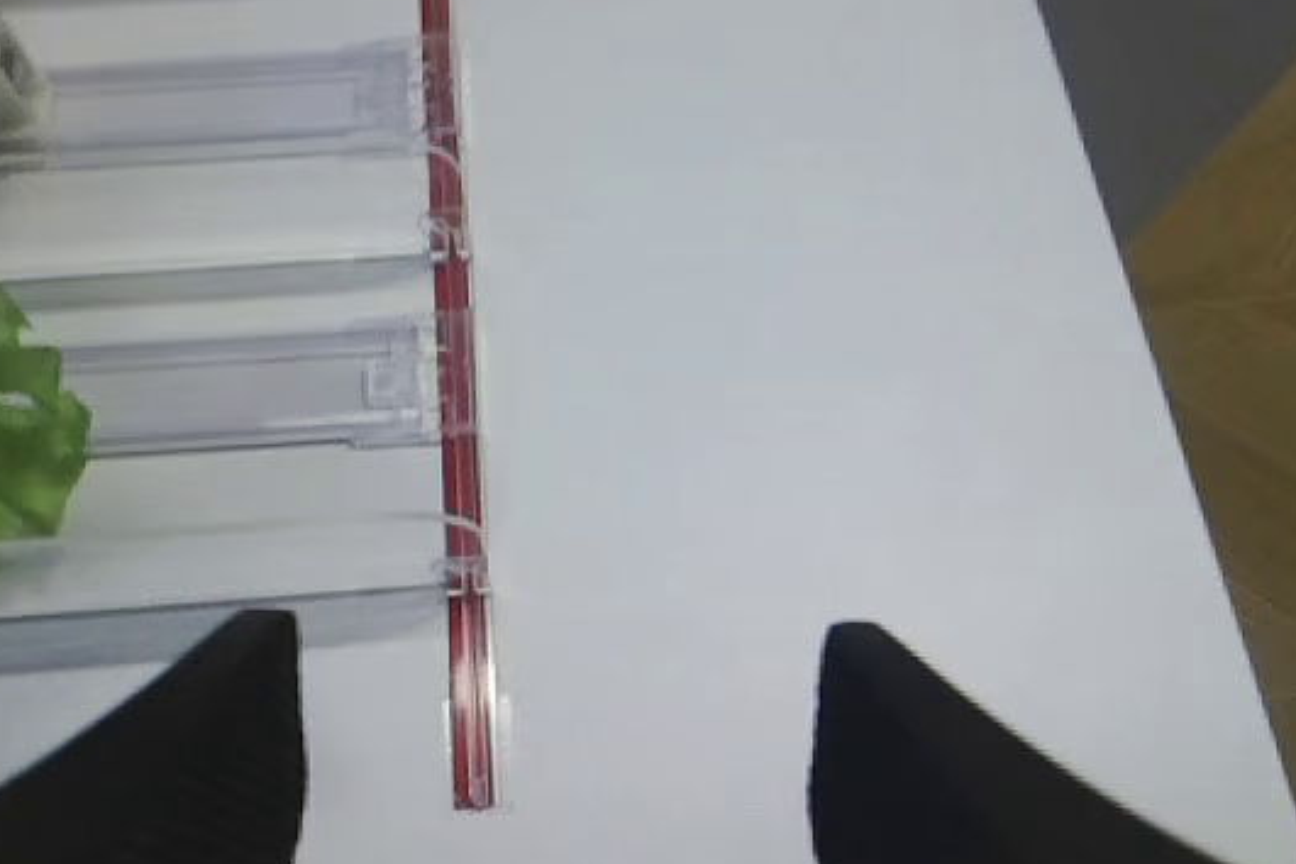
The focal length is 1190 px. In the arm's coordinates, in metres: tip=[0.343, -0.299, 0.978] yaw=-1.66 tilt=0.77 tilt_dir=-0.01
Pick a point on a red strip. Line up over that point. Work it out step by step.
Red strip: at (474, 687)
Spot straight below the gripper: (621, 815)
Offset right in the picture ≈ -0.037 m
Offset up in the picture ≈ 0.031 m
Picture right, in the arm's axes = (cos(yaw), sin(yaw)) = (cos(-1.66), sin(-1.66)) = (-0.089, -0.996)
Picture up, in the arm's axes = (-sin(yaw), cos(yaw)) = (0.996, -0.089)
Move = offset right × picture right + offset up × picture up = -0.037 × (-0.089, -0.996) + 0.031 × (0.996, -0.089) = (0.034, 0.034) m
New position = tip + move = (0.343, -0.299) + (0.034, 0.034) = (0.377, -0.265) m
Distance to move = √(0.034² + 0.034²) = 0.048 m
Lined up already (within 0.02 m)? 0.048 ≥ 0.02, so no
